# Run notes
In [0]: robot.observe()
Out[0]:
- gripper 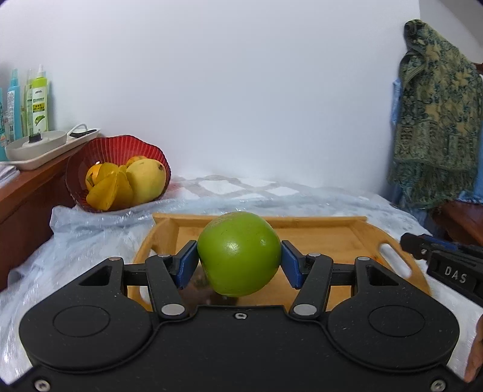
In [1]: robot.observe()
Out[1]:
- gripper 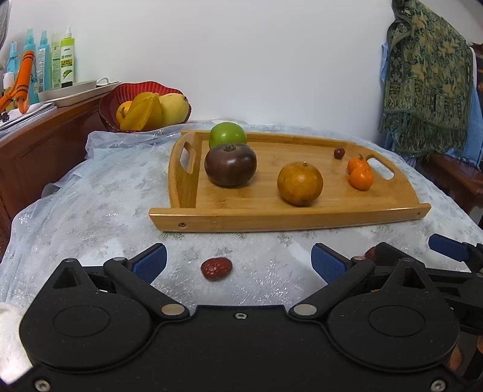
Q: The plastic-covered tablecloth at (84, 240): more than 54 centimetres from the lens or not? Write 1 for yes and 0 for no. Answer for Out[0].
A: 0
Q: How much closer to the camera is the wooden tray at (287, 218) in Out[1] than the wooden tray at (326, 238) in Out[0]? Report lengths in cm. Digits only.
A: 12.6
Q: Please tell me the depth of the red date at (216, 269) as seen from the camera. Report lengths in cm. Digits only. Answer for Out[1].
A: 17.5
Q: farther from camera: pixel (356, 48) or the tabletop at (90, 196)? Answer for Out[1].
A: pixel (356, 48)
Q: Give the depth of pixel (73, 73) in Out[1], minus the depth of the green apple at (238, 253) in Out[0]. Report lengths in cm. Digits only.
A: 33.0
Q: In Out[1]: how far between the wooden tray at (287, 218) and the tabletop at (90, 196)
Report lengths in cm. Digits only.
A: 26.0
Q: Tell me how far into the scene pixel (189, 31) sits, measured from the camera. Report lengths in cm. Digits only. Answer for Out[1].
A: 54.9
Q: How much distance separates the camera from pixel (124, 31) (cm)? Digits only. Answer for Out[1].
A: 51.1
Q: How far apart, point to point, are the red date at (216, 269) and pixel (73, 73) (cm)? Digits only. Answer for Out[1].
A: 67.4
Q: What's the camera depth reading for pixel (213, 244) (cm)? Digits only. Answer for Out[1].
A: 21.3
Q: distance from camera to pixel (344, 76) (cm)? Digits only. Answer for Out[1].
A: 66.1
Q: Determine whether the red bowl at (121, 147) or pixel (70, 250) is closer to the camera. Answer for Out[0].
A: pixel (70, 250)
